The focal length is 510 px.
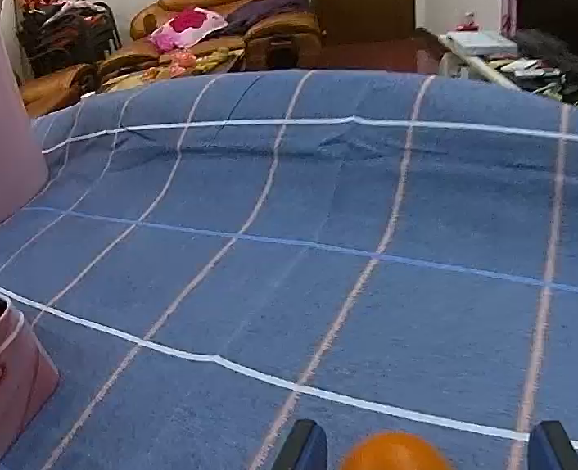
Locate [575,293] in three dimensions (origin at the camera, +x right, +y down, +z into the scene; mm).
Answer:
(135, 26, 210)

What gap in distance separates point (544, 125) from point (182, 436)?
0.242 meters

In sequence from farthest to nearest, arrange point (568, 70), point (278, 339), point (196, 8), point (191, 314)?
point (196, 8), point (568, 70), point (191, 314), point (278, 339)

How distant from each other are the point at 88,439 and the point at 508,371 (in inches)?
7.17

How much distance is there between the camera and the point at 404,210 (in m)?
0.279

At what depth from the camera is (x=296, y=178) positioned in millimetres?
319

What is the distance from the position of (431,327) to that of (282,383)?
70 millimetres

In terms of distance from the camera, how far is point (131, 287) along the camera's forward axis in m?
0.283

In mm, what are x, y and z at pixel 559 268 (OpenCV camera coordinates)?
(134, 15, 224)

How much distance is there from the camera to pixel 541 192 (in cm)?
24.5

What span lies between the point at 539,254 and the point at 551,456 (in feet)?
0.567

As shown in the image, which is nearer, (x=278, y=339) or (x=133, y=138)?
(x=278, y=339)

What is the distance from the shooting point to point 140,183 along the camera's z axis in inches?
15.31

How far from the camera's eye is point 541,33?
5.302 feet

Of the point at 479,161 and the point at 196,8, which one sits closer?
the point at 479,161

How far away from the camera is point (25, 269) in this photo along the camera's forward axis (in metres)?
0.332

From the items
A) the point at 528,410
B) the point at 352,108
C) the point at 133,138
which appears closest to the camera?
the point at 528,410

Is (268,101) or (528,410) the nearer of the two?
(528,410)

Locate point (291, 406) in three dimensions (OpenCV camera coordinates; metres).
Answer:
(-0.001, 0.067, 0.192)

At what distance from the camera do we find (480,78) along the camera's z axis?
174.8 cm

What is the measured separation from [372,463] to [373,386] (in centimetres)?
6.0

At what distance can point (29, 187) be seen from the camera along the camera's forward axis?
456 millimetres

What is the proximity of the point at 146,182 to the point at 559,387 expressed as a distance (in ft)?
1.062
